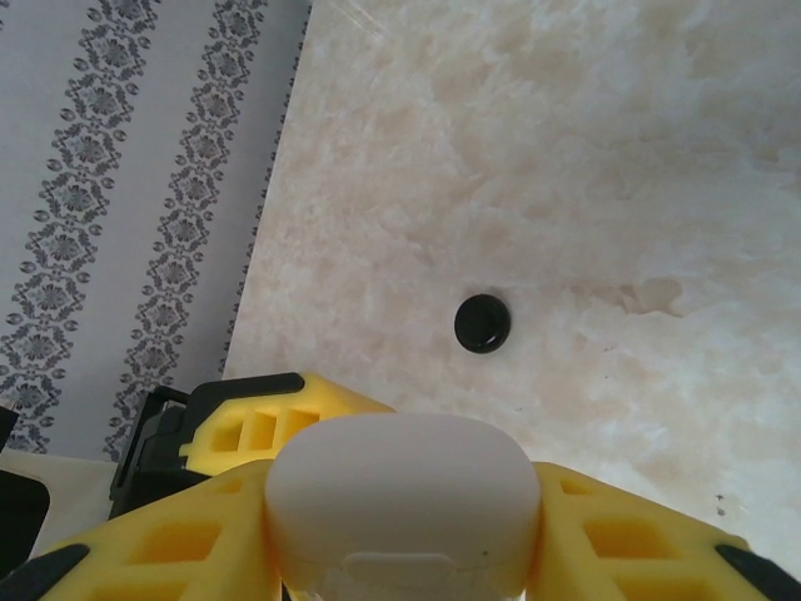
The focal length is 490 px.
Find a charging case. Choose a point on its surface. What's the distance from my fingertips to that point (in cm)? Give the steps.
Where the fingertips would meet: at (404, 491), depth ~ 9.3 cm
Charging case: at (401, 500), depth ~ 7.1 cm
Forward = object depth - fingertip depth = 7.1 - 9.3 = -2.2 cm
Right of the fingertips ~ -0.1 cm
Down from the fingertips ~ -0.7 cm
Straight-line distance = sqrt(forward**2 + right**2 + down**2) = sqrt((-2.2)**2 + (-0.1)**2 + (-0.7)**2) = 2.3 cm
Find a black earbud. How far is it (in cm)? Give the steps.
Position in the image: (482, 322)
Edge pixels: (473, 352), (492, 295)
Size in the image = sqrt((492 - 473)**2 + (352 - 295)**2) = 60 px
True size ~ 4.9 cm
Distance from the camera = focal length * true size / size in the image = 490 * 4.9 / 60 = 40.0 cm
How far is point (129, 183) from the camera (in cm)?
61.8
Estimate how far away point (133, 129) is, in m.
0.612
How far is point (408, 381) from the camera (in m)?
0.462
